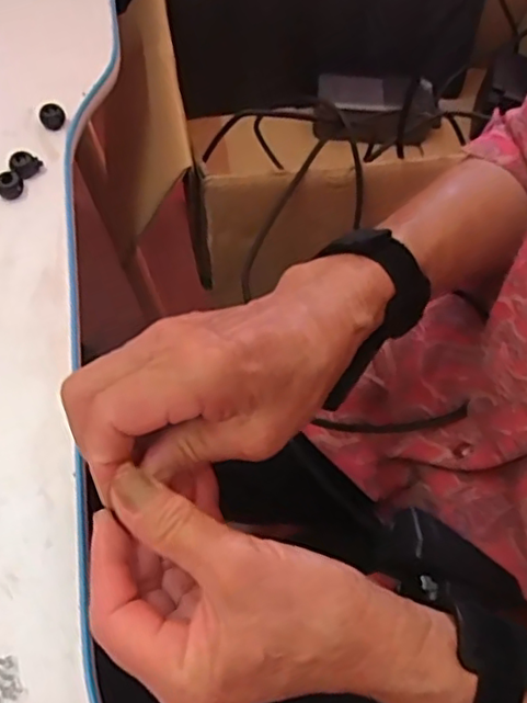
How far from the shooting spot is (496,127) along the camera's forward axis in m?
0.410

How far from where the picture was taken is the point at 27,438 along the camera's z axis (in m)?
0.368

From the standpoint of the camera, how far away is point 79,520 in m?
0.351

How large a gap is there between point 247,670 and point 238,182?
0.367 meters

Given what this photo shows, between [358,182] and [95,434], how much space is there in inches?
13.32

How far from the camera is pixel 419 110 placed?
0.742m

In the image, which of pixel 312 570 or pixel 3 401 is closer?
pixel 312 570

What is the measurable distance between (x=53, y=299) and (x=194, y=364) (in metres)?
0.180

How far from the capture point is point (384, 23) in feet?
2.317

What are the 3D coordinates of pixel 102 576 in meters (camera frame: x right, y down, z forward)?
(-0.065, 0.091, 0.277)

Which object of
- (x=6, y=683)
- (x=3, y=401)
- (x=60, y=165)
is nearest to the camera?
(x=6, y=683)

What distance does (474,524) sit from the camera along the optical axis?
0.374 metres

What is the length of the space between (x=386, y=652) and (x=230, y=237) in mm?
365

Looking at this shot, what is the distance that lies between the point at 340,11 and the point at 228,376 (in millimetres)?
572

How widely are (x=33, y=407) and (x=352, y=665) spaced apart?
0.719ft

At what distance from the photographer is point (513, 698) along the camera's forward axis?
0.273 meters

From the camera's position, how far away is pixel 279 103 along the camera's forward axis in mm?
753

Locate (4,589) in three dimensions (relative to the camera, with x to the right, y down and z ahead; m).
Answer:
(-0.126, 0.115, 0.333)

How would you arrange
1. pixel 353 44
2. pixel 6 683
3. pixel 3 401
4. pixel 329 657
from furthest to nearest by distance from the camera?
pixel 353 44 → pixel 3 401 → pixel 6 683 → pixel 329 657

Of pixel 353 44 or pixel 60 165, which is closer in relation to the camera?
pixel 60 165

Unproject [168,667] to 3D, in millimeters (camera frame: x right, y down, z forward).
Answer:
(-35, 116, 252)

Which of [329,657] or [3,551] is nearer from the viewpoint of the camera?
[329,657]

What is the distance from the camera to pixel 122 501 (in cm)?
26.5
